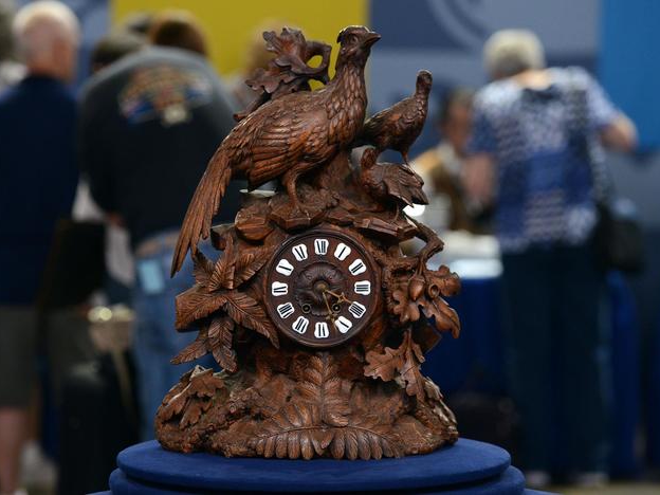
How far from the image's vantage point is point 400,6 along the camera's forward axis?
1370cm

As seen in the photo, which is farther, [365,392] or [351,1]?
[351,1]

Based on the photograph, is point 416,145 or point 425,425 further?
point 416,145

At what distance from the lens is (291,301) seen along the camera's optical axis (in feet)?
15.7

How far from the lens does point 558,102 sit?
32.9 ft

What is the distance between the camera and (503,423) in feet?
33.4

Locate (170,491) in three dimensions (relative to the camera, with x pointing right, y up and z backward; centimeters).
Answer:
(-28, -43, -443)

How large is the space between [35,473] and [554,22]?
4.41m

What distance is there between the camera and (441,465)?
14.7ft

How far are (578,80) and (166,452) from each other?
549cm

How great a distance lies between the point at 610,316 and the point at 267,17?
354cm

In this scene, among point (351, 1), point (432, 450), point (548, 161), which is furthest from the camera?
point (351, 1)

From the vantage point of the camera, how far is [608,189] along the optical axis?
1019 centimetres

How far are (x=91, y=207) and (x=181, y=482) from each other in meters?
5.26

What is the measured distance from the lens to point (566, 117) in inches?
393

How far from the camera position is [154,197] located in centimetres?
757

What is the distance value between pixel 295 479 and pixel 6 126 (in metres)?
5.46

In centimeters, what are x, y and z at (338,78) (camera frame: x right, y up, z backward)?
(2, 33, -488)

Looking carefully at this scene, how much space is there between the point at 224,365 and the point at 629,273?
562cm

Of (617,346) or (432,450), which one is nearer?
(432,450)

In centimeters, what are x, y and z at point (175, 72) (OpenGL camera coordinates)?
(-47, 53, -764)

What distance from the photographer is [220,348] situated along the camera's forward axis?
481 centimetres

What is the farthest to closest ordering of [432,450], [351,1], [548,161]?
1. [351,1]
2. [548,161]
3. [432,450]
